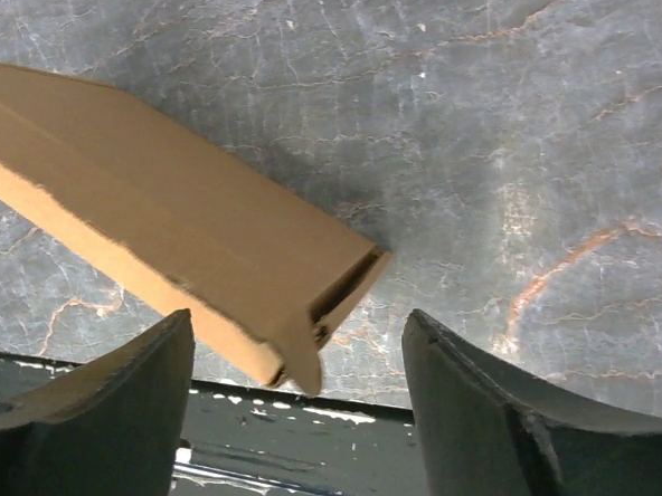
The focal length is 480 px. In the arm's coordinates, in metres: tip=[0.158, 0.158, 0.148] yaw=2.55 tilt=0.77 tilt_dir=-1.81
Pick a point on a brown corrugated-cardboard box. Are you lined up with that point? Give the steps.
Brown corrugated-cardboard box: pixel (188, 227)
Going straight down, the gripper lands at: (358, 269)
Offset right in the image ≈ -0.053 m
Offset up in the image ≈ 0.025 m
Image right, in the arm's axes = (cos(yaw), sin(yaw)) = (cos(2.55), sin(2.55)) = (-0.830, 0.558)
Image up, in the arm's axes = (-sin(yaw), cos(yaw)) = (-0.558, -0.830)
Move = offset right × image right + offset up × image up = -0.053 × (-0.830, 0.558) + 0.025 × (-0.558, -0.830) = (0.030, -0.050) m
Goal = tip + move = (0.158, 0.158) + (0.030, -0.050) = (0.188, 0.108) m
Length of the move = √(0.030² + (-0.050)²) = 0.058 m
Lined up (within 0.02 m)? 0.058 ≥ 0.02, so no
